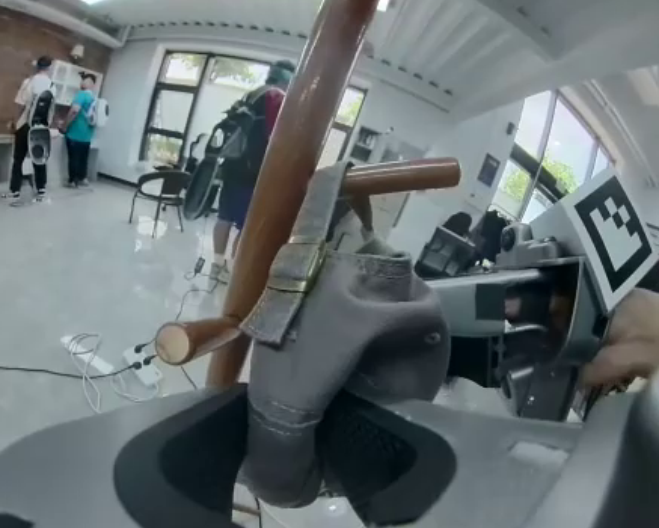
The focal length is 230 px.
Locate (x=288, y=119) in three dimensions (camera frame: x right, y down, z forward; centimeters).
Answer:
(-2.1, -8.4, 11.8)

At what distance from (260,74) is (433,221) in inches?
137.16

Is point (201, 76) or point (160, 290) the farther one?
point (201, 76)

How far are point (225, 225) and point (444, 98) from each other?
340.8 cm

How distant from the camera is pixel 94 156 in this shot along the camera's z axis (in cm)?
223.7

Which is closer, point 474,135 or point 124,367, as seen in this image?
point 124,367

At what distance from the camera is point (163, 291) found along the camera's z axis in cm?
130.2

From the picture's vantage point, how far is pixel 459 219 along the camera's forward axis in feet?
10.307

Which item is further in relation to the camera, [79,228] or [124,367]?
[79,228]

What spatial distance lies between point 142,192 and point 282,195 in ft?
7.991

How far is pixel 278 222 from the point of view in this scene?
13.5cm

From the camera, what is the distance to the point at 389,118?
9.220ft

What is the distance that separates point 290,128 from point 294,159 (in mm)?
18

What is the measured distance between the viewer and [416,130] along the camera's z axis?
2877 millimetres

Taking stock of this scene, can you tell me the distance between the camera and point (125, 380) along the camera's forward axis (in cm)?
70.1

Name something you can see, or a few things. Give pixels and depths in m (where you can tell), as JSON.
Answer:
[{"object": "pole", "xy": [312, 104], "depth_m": 0.118}, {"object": "short peg", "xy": [201, 331]}]

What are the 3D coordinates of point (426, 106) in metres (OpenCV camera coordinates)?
(1.410, -2.168, 2.780)

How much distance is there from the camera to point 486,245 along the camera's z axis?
10.479 ft
